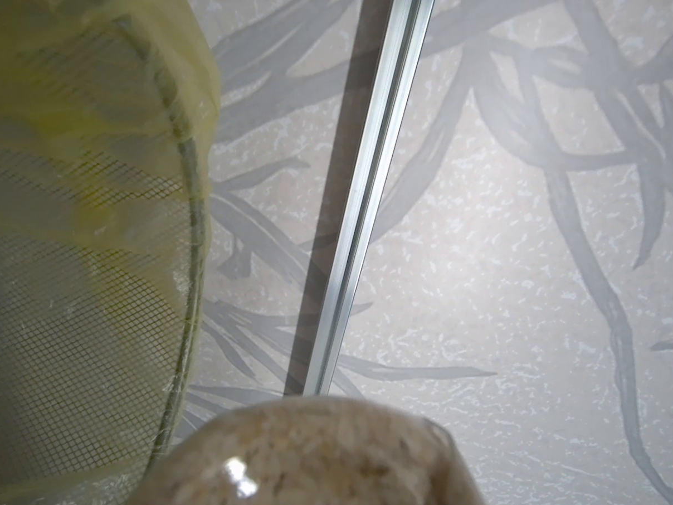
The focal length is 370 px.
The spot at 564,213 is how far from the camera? ~37.4 cm
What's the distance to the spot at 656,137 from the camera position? ~34.4 cm
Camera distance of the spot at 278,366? ~47.2 cm
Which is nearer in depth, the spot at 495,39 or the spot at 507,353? the spot at 495,39
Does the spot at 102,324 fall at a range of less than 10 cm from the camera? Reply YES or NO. NO
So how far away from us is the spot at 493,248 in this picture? ~39.3 cm
